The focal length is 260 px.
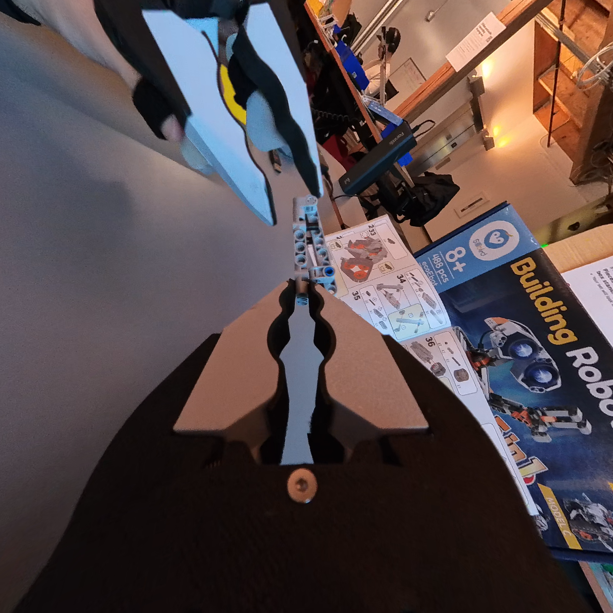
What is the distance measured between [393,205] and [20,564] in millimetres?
3172

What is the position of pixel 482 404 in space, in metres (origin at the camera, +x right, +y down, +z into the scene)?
(0.182, 0.102, 0.266)

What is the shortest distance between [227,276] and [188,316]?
60mm

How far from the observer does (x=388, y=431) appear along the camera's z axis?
0.06m

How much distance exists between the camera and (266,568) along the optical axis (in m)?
0.04

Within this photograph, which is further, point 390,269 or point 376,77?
point 376,77

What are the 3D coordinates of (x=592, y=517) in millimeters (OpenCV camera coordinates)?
(236, 174, 212)

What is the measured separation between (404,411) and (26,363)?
0.17 metres

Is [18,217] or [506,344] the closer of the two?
[18,217]

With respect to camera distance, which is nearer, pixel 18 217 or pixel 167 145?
pixel 18 217

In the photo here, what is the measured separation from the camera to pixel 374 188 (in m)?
4.18

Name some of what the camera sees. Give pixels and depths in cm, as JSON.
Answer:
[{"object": "dark blue kit box", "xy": [547, 348], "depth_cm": 24.5}, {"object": "grey table", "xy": [99, 282], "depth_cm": 16.1}, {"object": "open instruction booklet", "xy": [381, 285], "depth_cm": 32.3}]

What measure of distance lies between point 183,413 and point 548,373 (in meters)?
0.32

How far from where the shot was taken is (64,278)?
14.8cm

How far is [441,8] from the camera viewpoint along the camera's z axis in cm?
475.7

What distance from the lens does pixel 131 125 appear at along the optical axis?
0.23 m

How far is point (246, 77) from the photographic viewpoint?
0.16 metres

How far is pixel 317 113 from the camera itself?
2436 millimetres
